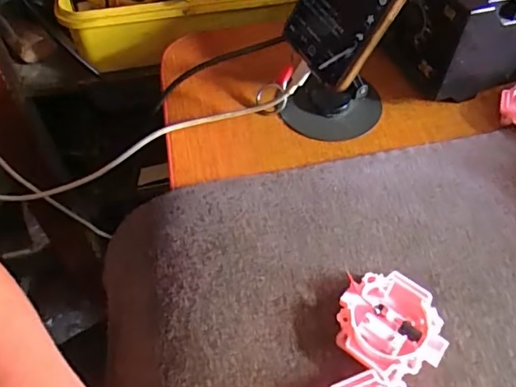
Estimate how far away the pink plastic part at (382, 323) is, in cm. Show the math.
Opposite edges: (336, 343), (449, 343)
Physical span ≈ 6.0 cm
Span in the image = 449 − 336 = 113 px
Focal length ≈ 500 px
Distance from the camera = focal length × physical span / span in the image = 500 × 6.0 / 113 = 26.5 cm
